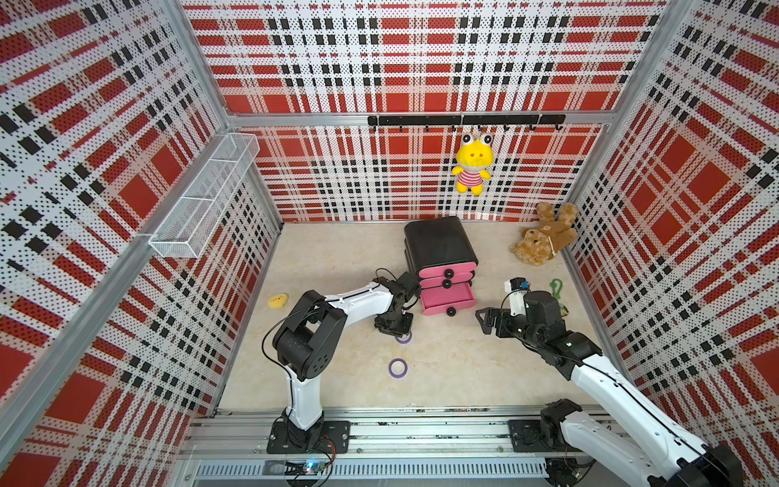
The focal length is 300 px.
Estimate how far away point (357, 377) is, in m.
0.852
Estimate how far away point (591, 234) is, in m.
1.081
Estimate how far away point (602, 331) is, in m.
0.977
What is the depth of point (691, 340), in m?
0.696
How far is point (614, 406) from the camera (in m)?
0.482
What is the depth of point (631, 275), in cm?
89.1
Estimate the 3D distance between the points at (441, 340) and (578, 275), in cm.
61.8
